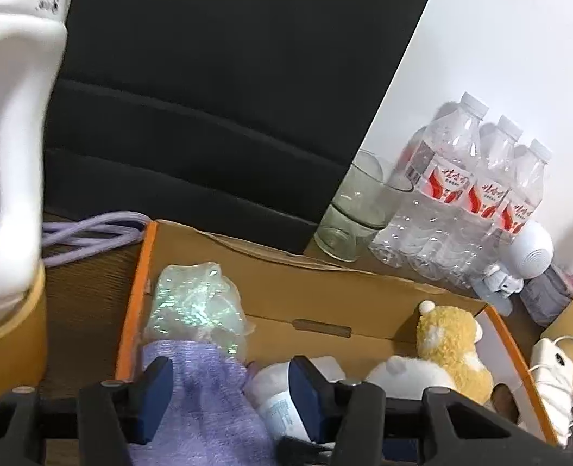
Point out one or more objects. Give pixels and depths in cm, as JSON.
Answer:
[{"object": "table", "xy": [88, 293], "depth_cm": 27.6}]

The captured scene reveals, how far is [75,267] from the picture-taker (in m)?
0.288

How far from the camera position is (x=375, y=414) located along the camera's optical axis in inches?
3.33

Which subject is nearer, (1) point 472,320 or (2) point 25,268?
(2) point 25,268

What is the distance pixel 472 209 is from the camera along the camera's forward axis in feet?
1.471

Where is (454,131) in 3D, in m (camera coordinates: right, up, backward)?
(0.188, 0.114, -0.415)

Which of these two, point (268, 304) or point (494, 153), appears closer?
point (268, 304)

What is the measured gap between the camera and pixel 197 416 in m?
0.210

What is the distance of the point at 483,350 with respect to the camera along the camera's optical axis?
0.355m

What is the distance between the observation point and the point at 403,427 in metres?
0.094

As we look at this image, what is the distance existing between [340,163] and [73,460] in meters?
0.290

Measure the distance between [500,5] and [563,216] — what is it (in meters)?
0.347

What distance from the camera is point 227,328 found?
252 millimetres

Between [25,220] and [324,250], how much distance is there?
333 millimetres

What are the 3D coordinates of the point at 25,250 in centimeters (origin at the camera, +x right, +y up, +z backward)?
(-12.9, -0.7, -17.3)

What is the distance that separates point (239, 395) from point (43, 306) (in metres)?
0.124

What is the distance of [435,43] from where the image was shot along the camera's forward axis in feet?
1.261

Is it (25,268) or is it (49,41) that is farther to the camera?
(25,268)
